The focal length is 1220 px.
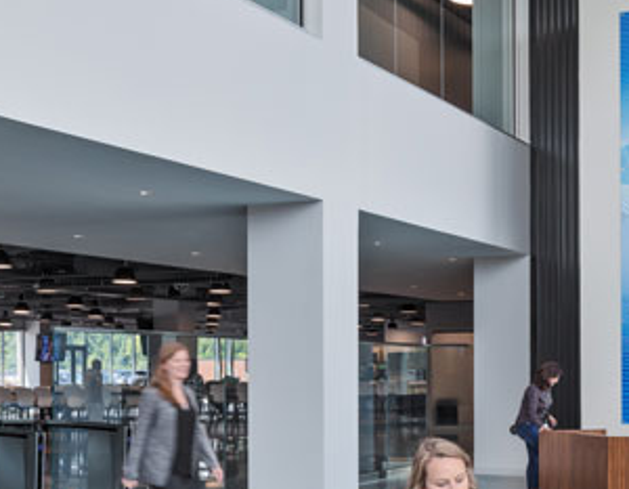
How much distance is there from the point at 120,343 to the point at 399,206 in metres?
4.92

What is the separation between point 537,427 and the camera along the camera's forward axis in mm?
12265

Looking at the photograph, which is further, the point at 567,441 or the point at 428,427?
the point at 428,427

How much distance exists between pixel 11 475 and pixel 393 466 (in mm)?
6108

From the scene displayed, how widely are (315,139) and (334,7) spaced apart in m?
1.26

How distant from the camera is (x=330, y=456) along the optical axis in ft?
34.2

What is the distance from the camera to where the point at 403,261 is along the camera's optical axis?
15.9 meters

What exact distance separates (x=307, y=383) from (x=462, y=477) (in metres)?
6.72

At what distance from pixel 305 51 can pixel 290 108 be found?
57 centimetres

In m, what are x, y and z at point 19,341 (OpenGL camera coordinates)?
(-9.48, -3.14, -40.97)

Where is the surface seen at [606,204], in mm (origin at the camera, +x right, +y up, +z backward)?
(3124, 427, -12853)

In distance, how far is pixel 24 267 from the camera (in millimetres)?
20164

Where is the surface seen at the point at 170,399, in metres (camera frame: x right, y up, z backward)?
(-0.83, -0.90, -7.25)

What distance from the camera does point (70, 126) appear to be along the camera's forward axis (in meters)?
7.81

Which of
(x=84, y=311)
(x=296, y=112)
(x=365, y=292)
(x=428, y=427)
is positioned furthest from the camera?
(x=84, y=311)

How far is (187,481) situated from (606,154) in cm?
729

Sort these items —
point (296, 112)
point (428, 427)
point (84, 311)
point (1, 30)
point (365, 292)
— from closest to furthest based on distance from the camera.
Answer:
1. point (1, 30)
2. point (296, 112)
3. point (428, 427)
4. point (365, 292)
5. point (84, 311)

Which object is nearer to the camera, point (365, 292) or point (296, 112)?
point (296, 112)

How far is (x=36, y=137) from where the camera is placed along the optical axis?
26.1 feet

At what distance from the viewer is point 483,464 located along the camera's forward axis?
1498 centimetres

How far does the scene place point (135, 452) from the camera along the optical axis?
727cm

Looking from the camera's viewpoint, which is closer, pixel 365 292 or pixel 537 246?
pixel 537 246

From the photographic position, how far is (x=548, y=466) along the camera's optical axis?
38.2ft
